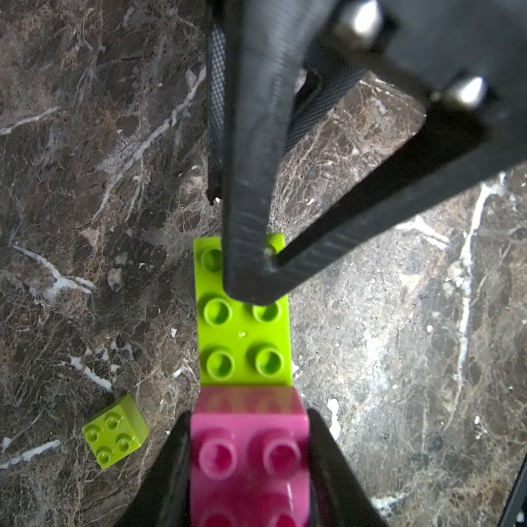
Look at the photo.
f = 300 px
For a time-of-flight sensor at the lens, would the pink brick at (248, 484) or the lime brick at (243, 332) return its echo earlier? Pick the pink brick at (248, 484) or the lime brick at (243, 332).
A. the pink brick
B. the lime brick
A.
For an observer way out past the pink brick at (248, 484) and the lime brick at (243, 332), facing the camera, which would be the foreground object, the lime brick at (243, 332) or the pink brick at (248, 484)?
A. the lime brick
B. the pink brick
A.
